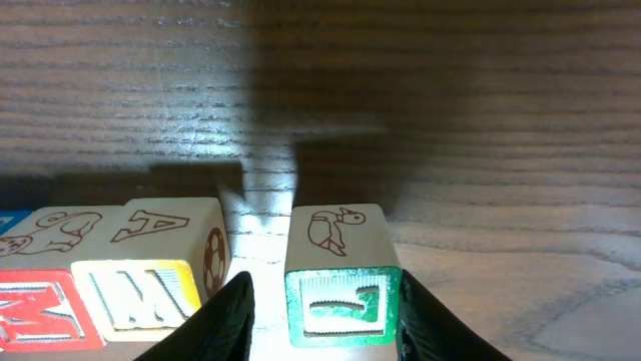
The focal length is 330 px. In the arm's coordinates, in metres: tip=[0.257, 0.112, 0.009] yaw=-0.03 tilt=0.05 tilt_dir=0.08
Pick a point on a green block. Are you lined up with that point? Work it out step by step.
Green block: at (342, 276)
Spot straight below the gripper: (316, 298)
Error right in the image ≈ 0.007 m
Error up in the image ≈ 0.015 m
Image right, in the arm's axes = (cos(yaw), sin(yaw)) = (cos(-0.03), sin(-0.03)) = (1.000, -0.030)
Image up, in the arm's axes = (-sin(yaw), cos(yaw)) = (0.030, 1.000)
Move = error right · image right + error up · image up = 0.007 · (1.000, -0.030) + 0.015 · (0.030, 1.000) = (0.007, 0.015) m
Goal = tip + move = (0.257, 0.112) + (0.007, 0.015) = (0.264, 0.127) m
Length of the move = √(0.007² + 0.015²) = 0.017 m
Lined up (within 0.02 m)? 0.017 < 0.02, so yes
